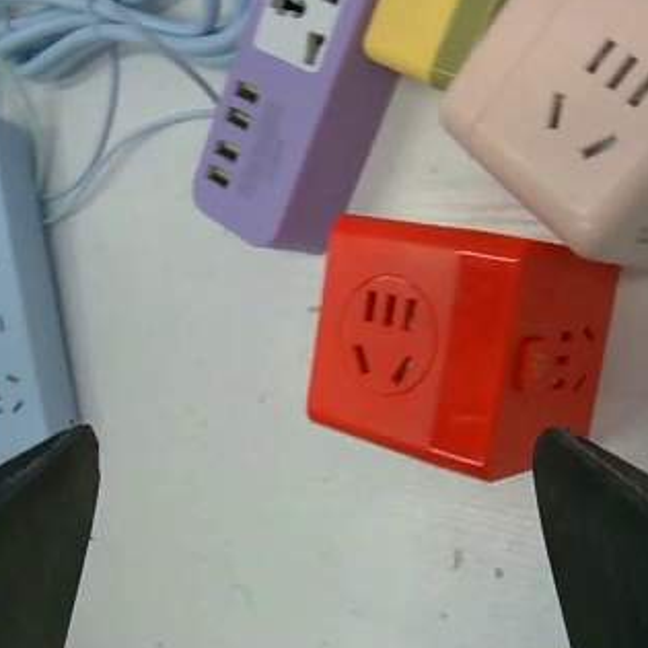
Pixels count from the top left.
Question: A robot reported the pink cube socket at column 626, row 91 as the less distant object compared with the purple power strip. Was that report accurate?
Answer: yes

Question: For which would a laser rangefinder at the camera measure a longer light flight time: the purple power strip or the pink cube socket at column 626, row 91?
Answer: the purple power strip

Question: Packing a shelf left to right in the order shown in the photo, does the purple power strip go in after or before the yellow plug?
Answer: before

Question: Were this image turned on its side clockwise, would the pink cube socket at column 626, row 91 be shown below or above the purple power strip?
Answer: below

Question: After a vertical flip (top swapped with bottom), which half of the image would the yellow plug be in, left or right?
Answer: right

